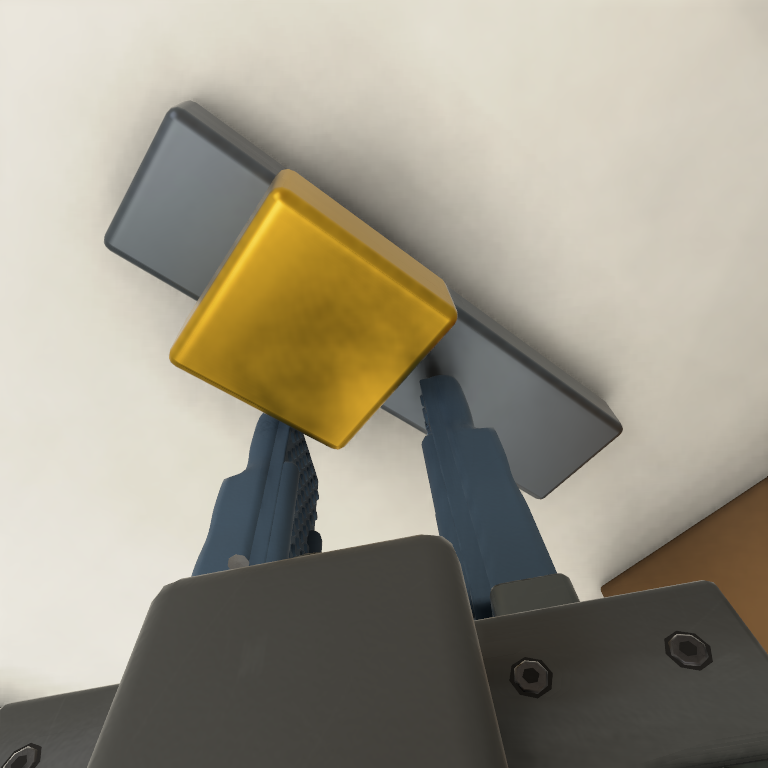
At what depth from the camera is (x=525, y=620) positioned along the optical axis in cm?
6.8

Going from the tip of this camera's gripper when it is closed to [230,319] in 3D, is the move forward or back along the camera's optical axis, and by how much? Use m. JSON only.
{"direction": "back", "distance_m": 0.037}

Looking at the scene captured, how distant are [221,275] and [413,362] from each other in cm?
4.7

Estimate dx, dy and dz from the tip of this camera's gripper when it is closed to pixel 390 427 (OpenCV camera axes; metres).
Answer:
(0.007, 0.001, 0.036)

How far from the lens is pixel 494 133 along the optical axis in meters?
0.143

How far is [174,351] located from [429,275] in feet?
0.205

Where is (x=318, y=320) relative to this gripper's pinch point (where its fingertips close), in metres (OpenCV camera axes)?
(-0.010, -0.028, -0.035)

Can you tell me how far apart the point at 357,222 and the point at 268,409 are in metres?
0.050

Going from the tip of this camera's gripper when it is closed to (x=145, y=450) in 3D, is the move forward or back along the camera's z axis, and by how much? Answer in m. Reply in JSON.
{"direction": "forward", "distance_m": 0.034}

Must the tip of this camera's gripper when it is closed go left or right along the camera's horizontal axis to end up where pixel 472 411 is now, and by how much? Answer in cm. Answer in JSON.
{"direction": "right", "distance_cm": 3.2}

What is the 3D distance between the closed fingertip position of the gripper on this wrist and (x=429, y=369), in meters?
0.026

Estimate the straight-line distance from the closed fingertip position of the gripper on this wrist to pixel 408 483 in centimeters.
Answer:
5.8

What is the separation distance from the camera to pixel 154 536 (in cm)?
21.4

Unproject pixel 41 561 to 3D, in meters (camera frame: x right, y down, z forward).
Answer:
(-0.137, 0.071, 0.218)

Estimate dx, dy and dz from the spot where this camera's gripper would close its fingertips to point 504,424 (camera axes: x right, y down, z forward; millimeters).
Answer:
(43, -1, 15)

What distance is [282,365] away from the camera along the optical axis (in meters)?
0.128

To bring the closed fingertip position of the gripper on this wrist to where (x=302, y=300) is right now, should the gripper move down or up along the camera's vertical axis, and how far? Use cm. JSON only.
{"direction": "up", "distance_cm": 3.2}

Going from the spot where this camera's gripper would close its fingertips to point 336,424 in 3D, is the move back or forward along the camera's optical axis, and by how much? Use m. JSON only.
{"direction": "back", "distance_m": 0.019}

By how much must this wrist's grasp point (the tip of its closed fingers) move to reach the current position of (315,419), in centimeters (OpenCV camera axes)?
(-1.2, -0.5, -2.1)

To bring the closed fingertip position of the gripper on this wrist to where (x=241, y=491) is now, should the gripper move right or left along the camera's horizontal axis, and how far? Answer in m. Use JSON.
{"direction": "left", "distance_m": 0.026}
